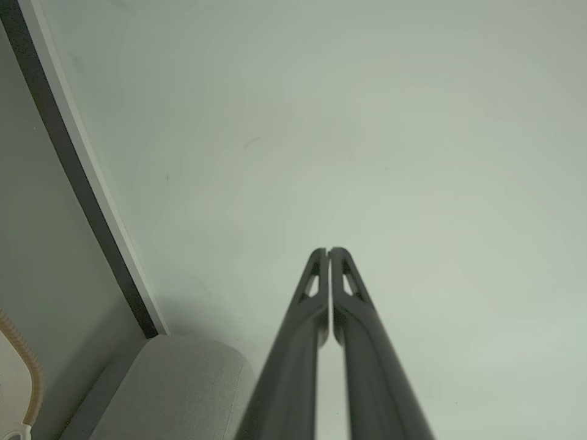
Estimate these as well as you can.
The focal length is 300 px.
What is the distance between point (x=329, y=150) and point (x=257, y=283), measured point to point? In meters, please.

0.367

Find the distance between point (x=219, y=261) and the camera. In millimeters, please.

700

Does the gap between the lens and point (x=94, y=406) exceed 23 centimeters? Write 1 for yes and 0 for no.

1

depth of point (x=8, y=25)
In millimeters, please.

484

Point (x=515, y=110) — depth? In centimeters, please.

46.9

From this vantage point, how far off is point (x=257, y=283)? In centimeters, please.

72.4

